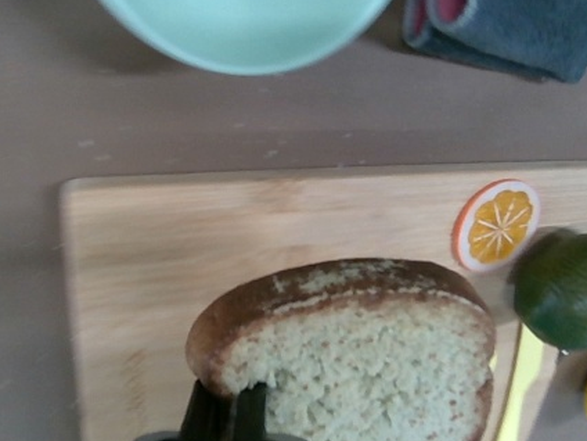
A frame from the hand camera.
- depth check: the surface at (42,415) beyond the surface at (87,67)? True or false?
- true
- distance from camera to the surface at (177,200)?
- 0.240 metres
- Where along the depth axis is the surface at (164,33), counting from the camera?
- 0.176 metres
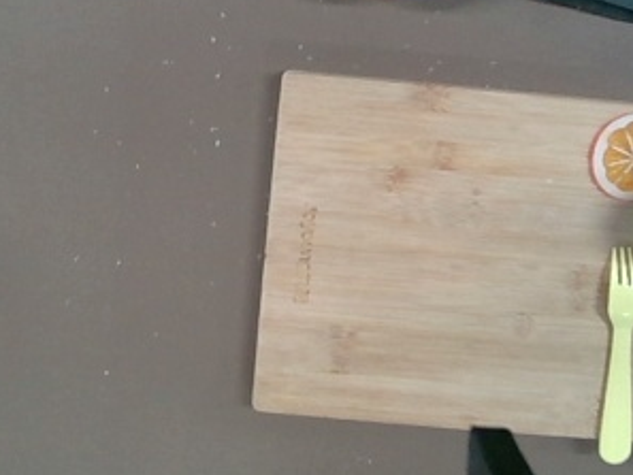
- distance from camera to the surface at (37,335)?
- 0.585 metres
- Where along the depth axis is the surface at (423,288), counting from the camera?
- 0.566 metres
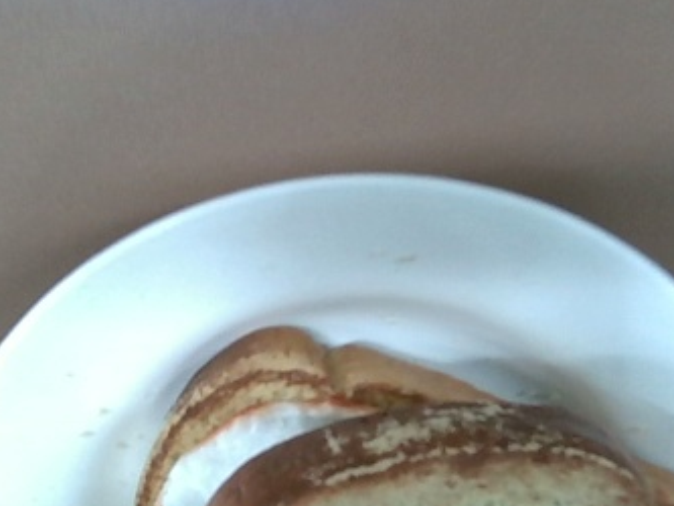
- distance from camera to the surface at (243,468)?
- 0.153 metres
- Where along the depth axis is the surface at (377,225), counting from the camera?
- 0.179 metres
